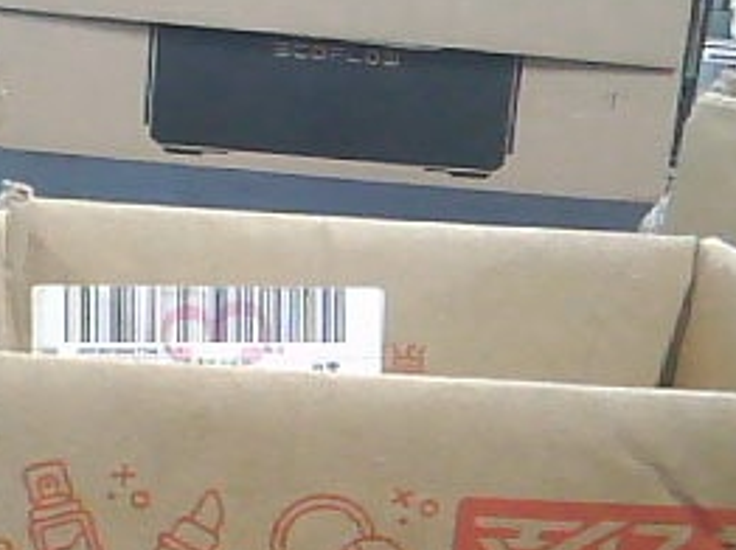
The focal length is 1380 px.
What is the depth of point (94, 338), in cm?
39.8
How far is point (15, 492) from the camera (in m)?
0.25
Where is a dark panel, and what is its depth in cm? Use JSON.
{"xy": [332, 102], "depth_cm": 88.8}
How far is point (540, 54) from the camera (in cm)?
88.1
